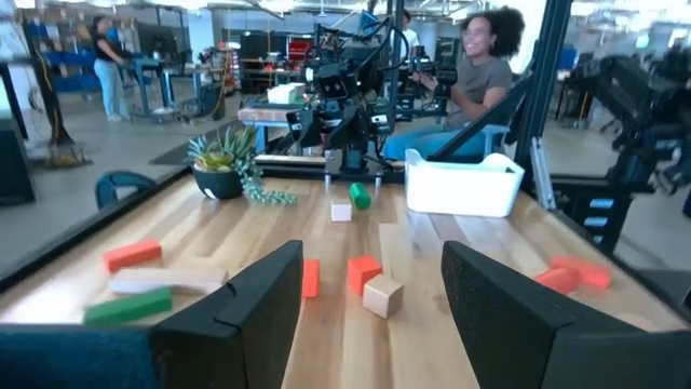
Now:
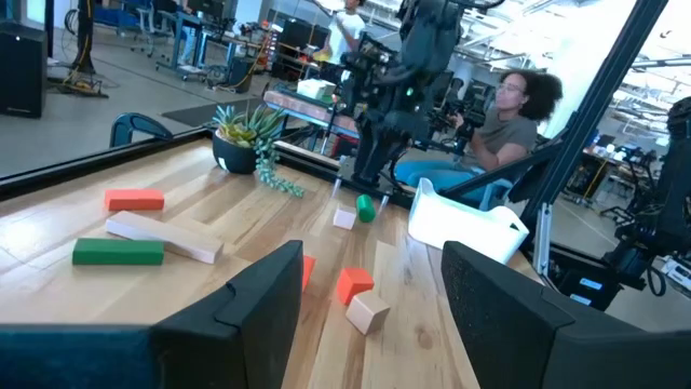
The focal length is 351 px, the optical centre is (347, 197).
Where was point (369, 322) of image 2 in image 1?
[387, 305]
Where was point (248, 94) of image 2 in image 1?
[227, 118]
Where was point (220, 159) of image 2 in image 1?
[207, 190]
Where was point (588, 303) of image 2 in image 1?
[604, 224]
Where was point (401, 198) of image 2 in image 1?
[393, 175]
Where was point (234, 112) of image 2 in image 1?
[207, 141]
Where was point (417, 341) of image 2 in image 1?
[438, 310]
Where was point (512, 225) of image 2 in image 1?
[507, 169]
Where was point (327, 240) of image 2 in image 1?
[330, 238]
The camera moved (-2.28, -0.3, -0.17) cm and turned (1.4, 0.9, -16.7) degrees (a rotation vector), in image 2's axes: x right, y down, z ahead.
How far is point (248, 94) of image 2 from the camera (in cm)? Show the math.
Same point in image 1: (227, 118)
Lens distortion: small
Corrected for the turn = (227, 118) rotated by (-1.4, -0.9, 16.7) degrees = (248, 95)
Shift in y = 95 - 94 = 1 px, too small to triangulate
Depth by eye ≈ 466.9 cm
